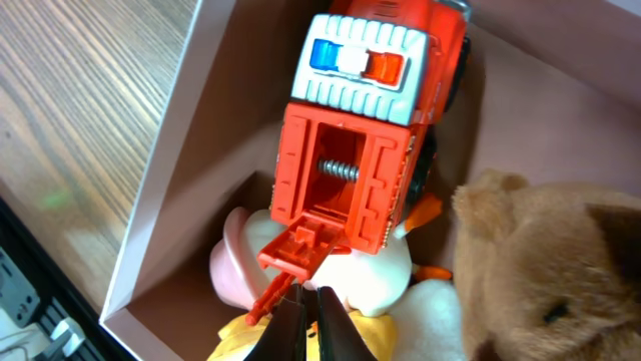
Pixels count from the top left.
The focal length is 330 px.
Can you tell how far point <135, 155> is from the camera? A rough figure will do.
~9 inches
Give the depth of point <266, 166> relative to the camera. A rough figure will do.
~8 inches
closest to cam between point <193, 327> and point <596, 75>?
Point <596, 75>
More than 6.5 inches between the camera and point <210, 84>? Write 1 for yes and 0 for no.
0
